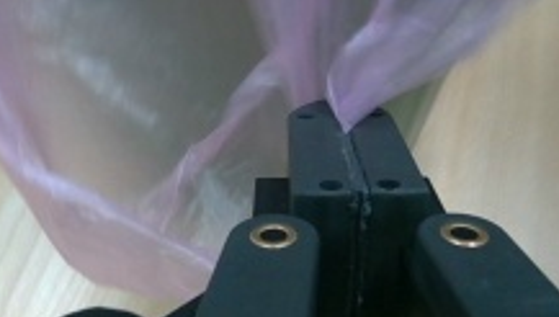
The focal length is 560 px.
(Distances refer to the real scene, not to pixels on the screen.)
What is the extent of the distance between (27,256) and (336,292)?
0.570ft

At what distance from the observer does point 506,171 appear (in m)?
0.252

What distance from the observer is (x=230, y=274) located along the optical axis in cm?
6.9

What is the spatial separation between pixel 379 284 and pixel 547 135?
0.212m

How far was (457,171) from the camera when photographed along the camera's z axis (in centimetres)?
25.2

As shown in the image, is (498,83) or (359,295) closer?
(359,295)

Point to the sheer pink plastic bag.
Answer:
(132,27)

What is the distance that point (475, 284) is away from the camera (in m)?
0.065

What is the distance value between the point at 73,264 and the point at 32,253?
0.020 metres

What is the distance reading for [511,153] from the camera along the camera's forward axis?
25.9 centimetres

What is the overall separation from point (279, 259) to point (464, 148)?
20.8 cm

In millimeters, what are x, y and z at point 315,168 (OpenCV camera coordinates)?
(6, 2, 95)

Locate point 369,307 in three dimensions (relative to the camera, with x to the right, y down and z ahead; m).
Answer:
(0.014, 0.024, 0.090)

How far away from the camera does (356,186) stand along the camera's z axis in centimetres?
8.9

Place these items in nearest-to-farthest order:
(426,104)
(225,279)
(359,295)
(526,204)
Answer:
1. (225,279)
2. (359,295)
3. (526,204)
4. (426,104)

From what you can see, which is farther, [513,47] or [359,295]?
[513,47]

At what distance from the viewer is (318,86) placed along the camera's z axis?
0.511 ft

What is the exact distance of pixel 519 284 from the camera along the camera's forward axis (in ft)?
0.213
